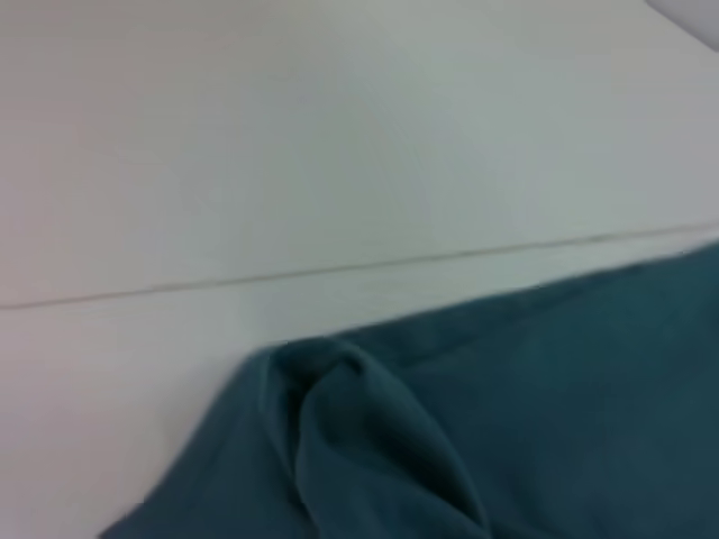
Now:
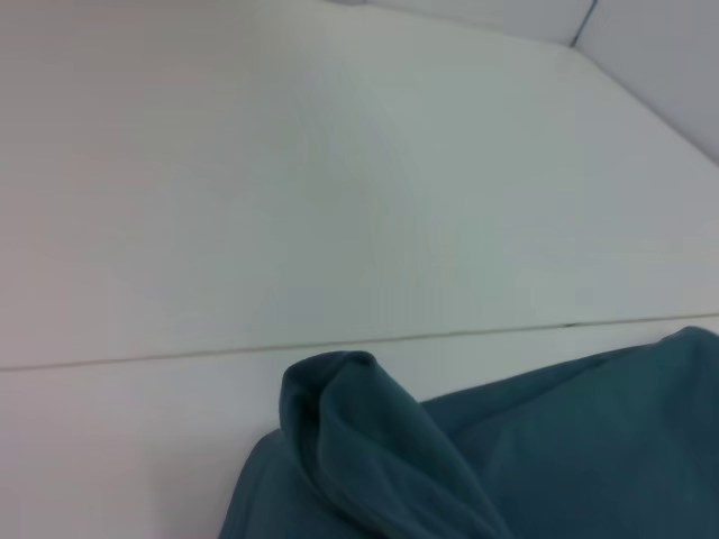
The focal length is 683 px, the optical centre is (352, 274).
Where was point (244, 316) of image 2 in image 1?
[233, 250]
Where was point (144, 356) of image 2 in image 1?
[119, 299]
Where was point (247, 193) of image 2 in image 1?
[232, 120]
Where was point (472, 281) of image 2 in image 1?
[489, 203]
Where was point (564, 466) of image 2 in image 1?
[606, 397]
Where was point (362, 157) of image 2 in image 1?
[359, 78]
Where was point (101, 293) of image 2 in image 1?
[67, 232]
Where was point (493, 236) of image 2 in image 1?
[510, 155]
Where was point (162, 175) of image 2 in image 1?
[134, 103]
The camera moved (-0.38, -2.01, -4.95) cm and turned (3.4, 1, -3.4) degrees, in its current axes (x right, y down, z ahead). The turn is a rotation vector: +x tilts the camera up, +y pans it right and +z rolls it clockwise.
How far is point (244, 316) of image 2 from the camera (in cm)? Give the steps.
In image 1: (233, 250)
Lens distortion: small
With the camera's turn undone = (233, 250) rotated by (-3.4, -1, 3.4) degrees = (221, 283)
Shift in y = 283 - 316 = -33 px
Pixels from centre = 283 - 274 = 9 px
Depth = (focal length * move down - pixels from centre * move ahead) / shift = (683 * (-2.01) - 9 * (-4.95)) / (-33) = (-1372.83 - (-44.55)) / (-33) = -1328.28 / (-33) = 40.3 cm
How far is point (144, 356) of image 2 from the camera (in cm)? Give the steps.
In image 1: (119, 299)
Lens distortion: small
With the camera's turn undone = (119, 299) rotated by (-3.4, -1, 3.4) degrees = (103, 326)
Shift in x = 103 - 144 = -41 px
Pixels from centre = 103 - 352 = -249 px
Depth = (focal length * move right - pixels from centre * move ahead) / shift = (683 * (-0.38) - (-249) * (-4.95)) / (-41) = (-259.54 - 1232.55) / (-41) = -1492.09 / (-41) = 36.4 cm
